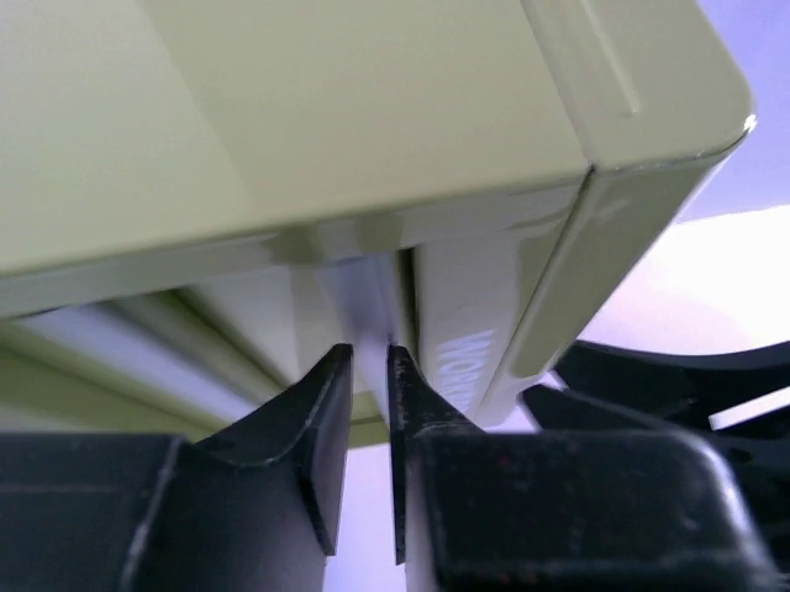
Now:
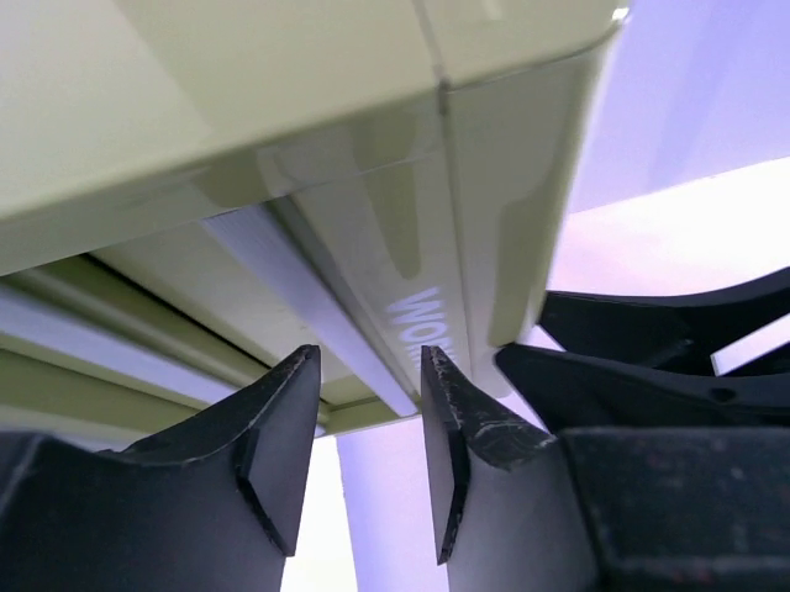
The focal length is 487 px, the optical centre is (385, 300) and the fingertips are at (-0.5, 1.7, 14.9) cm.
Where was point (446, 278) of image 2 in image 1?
[505, 323]
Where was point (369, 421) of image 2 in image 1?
[372, 440]
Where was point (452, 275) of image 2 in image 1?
[511, 322]
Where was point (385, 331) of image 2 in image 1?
[431, 363]
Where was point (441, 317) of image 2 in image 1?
[482, 355]
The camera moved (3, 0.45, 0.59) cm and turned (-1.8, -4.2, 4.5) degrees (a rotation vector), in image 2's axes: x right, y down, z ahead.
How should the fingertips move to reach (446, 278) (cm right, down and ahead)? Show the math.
Match in image 1: (505, 323)
Lens distortion: small
Without the rotation = (505, 323) rotated by (1.8, 4.2, -4.5) degrees = (544, 297)
Shift in x = 544 - 446 = 98 px
Pixels from centre = 544 - 385 = 159 px
Depth = (focal length × move right - pixels from centre × move ahead) / shift = (487 × 3 - 159 × 0.59) / 98 = (1461 - 93.81) / 98 = 1367.19 / 98 = 14.0 cm
Right of the camera = (x - centre x) × depth / focal length = (446 - 385) × 14.0 / 487 = 1.8 cm
Down from the camera = (y - centre y) × depth / focal length = (278 - 300) × 14.0 / 487 = -0.6 cm
From the fingertips = (right, down, depth) - fingertips = (1.8, -0.6, 14.0) - (-0.5, 1.7, 14.9) = (2.3, -2.3, -0.9) cm
Would closing now pinch that exact spot? no
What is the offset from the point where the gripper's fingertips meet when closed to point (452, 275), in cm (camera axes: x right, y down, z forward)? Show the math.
Match in image 1: (511, 322)
Lens distortion: small
Without the rotation = (511, 322) rotated by (1.8, 4.2, -4.5) degrees = (551, 295)
Shift in x = 551 - 452 = 99 px
Pixels from centre = 551 - 385 = 166 px
Depth = (focal length × move right - pixels from centre × move ahead) / shift = (487 × 3 - 166 × 0.59) / 99 = (1461 - 97.94) / 99 = 1363.06 / 99 = 13.8 cm
Right of the camera = (x - centre x) × depth / focal length = (452 - 385) × 13.8 / 487 = 1.9 cm
Down from the camera = (y - centre y) × depth / focal length = (275 - 300) × 13.8 / 487 = -0.7 cm
From the fingertips = (right, down, depth) - fingertips = (1.9, -0.7, 13.8) - (-0.5, 1.7, 14.9) = (2.4, -2.4, -1.1) cm
Would closing now pinch that exact spot? no
